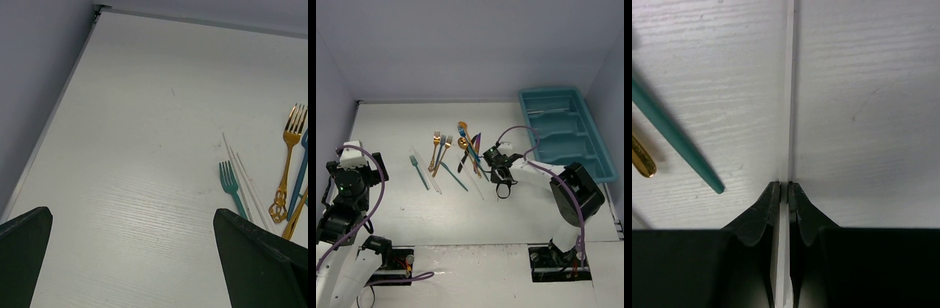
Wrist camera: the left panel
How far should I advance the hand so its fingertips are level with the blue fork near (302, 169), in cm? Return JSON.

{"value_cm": 21.0}

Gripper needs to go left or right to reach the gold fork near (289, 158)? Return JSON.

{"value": "right"}

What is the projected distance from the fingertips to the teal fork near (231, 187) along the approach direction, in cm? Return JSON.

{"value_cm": 18.4}

